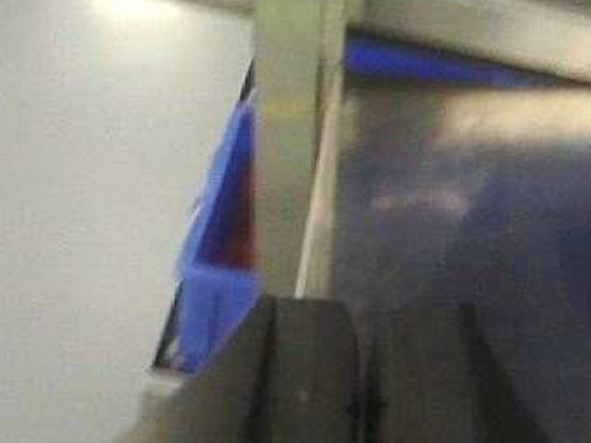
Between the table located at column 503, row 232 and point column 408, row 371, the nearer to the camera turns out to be point column 408, row 371.
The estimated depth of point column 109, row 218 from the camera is 161.9 cm.
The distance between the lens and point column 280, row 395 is 9.6 cm.
